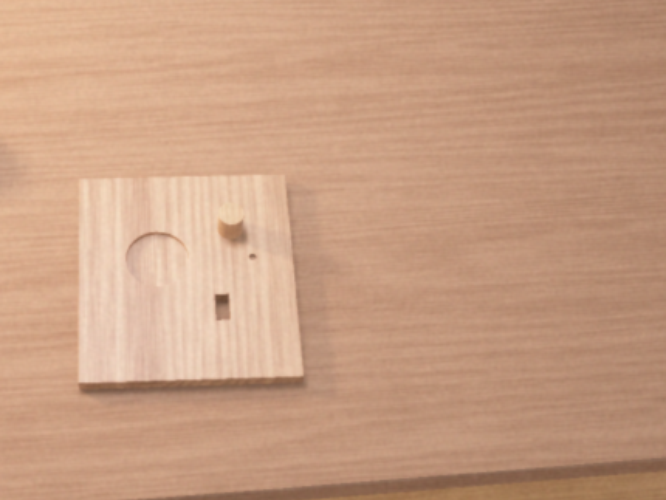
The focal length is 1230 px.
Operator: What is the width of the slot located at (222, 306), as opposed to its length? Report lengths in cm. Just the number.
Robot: 1.2
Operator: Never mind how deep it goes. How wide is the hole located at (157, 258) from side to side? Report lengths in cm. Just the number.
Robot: 5.4
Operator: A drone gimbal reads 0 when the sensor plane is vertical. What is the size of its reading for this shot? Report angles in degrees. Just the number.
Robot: 58
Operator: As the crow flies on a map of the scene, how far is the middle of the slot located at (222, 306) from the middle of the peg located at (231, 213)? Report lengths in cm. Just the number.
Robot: 7.7
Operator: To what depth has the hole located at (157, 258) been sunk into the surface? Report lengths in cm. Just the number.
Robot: 0.5
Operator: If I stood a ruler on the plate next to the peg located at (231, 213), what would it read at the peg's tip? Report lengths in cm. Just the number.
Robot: 2.5
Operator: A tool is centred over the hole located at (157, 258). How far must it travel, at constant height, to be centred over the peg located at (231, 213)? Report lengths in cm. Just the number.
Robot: 7.0
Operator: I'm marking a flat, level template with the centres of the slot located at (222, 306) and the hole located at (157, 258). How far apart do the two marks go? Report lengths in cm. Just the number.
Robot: 7.2
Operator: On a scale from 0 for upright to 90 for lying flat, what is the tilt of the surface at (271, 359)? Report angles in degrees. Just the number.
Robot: 90
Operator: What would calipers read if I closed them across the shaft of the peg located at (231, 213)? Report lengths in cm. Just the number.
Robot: 2.2
